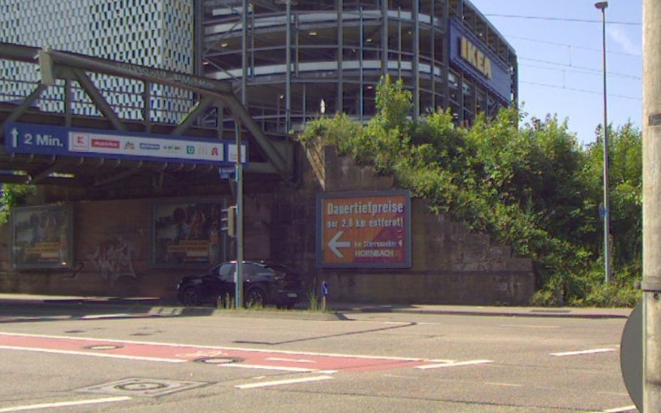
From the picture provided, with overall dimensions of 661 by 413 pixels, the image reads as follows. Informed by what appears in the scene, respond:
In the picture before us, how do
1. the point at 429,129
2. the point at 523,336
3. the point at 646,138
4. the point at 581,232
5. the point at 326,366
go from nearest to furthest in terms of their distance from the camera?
the point at 646,138
the point at 326,366
the point at 523,336
the point at 581,232
the point at 429,129

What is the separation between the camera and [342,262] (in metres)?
30.9

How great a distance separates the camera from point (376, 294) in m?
30.5

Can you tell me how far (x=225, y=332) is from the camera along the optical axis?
708 inches

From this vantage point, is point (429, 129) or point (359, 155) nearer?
point (359, 155)

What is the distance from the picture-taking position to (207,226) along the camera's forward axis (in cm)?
3384

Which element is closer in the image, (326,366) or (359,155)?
(326,366)

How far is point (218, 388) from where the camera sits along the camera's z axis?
10.3 m

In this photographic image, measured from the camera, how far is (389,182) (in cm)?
3074

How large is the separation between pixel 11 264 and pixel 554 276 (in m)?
25.5

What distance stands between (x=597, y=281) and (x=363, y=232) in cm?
876

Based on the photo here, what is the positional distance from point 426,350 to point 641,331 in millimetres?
11223

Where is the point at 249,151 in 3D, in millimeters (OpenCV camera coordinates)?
(-3370, -2175, 33971)

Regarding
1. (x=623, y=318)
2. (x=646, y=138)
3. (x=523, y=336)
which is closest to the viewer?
(x=646, y=138)

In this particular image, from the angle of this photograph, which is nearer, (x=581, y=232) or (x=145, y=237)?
(x=581, y=232)

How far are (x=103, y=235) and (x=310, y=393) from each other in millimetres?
28890

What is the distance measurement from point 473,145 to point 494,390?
24311 mm

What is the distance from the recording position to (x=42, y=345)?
15.7 metres

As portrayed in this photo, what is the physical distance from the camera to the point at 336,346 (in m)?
15.0

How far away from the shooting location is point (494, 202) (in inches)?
1206

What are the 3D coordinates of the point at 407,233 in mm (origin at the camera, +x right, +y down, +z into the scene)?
(2926, 986, 30132)

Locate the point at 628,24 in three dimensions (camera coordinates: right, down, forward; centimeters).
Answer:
(103, -60, 277)

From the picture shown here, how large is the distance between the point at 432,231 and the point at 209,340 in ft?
48.6
